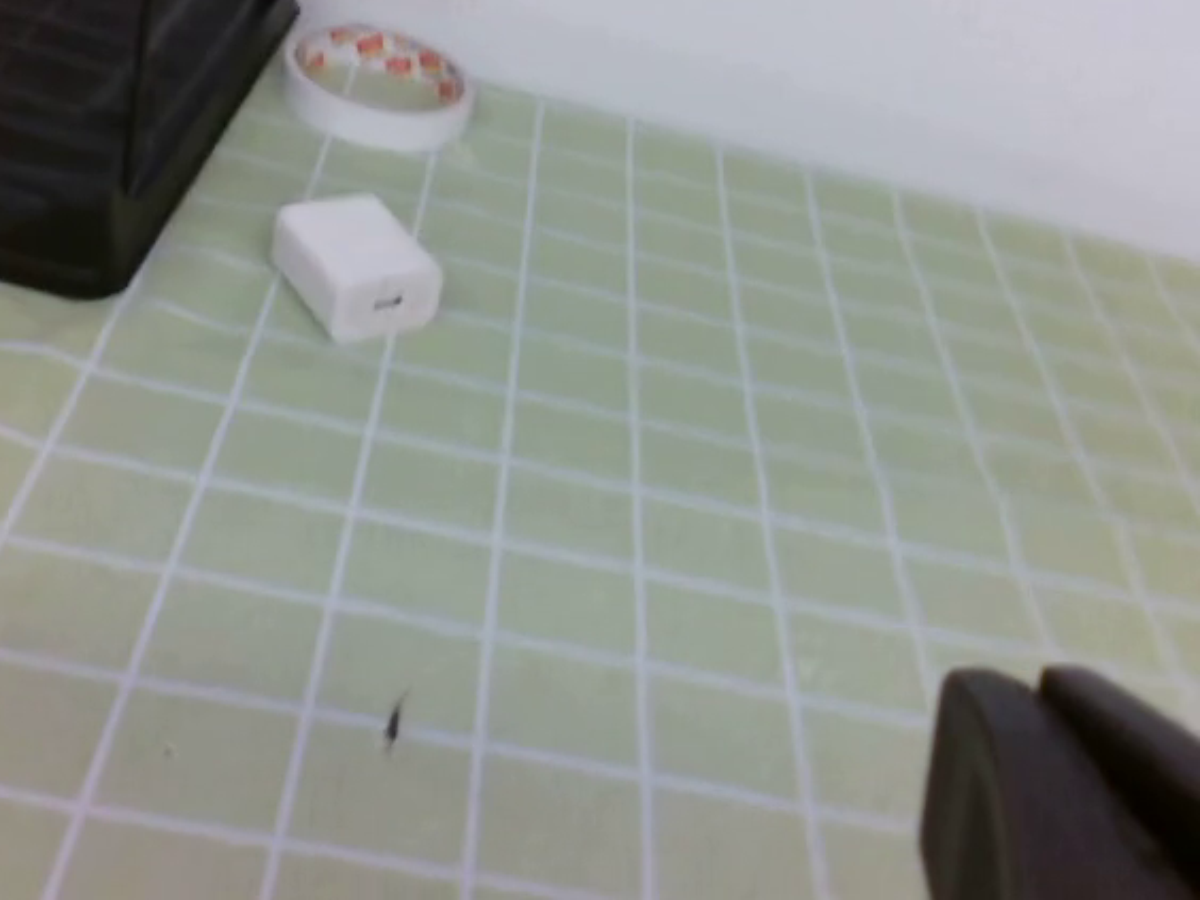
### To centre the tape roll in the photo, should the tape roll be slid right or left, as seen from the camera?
right

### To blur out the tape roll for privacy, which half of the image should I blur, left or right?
left

